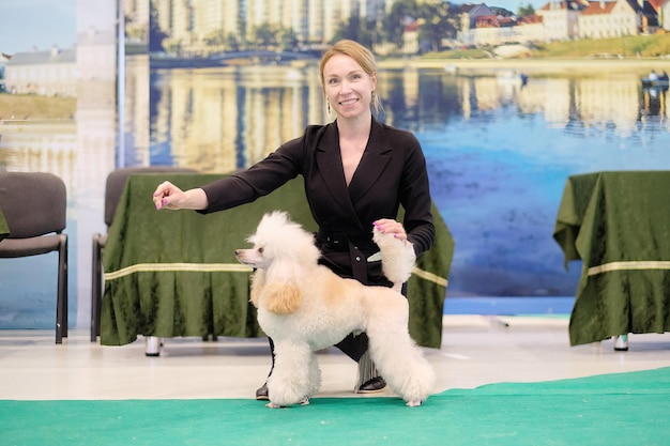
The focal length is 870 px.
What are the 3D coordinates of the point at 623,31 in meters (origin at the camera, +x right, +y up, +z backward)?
(2.26, 1.50, -6.80)

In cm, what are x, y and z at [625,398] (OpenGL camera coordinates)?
(99, -60, -295)

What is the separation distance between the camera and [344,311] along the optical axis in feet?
9.10

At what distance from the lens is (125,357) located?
425cm

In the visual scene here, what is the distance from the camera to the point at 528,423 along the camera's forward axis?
8.36 ft

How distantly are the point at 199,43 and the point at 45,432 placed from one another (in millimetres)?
4641

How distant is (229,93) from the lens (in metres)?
6.62

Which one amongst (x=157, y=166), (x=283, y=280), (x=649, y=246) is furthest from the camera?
(x=157, y=166)

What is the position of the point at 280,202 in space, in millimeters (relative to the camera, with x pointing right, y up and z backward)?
(-262, 99, -4219)

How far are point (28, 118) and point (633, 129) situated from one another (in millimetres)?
4505

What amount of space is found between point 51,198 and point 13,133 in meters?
1.13

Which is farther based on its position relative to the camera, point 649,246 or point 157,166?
point 157,166

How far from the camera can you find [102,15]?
6.26m

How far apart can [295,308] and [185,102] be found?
164 inches

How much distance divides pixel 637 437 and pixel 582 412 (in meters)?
0.37

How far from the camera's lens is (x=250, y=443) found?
2.31 m

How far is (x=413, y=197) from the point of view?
3115 millimetres

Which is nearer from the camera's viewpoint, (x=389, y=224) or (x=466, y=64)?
(x=389, y=224)

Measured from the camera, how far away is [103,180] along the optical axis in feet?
20.4

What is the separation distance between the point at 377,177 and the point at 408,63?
3848mm

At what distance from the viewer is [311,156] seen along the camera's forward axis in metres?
3.13

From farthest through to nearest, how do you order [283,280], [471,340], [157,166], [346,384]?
[157,166], [471,340], [346,384], [283,280]

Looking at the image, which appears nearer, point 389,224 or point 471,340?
point 389,224
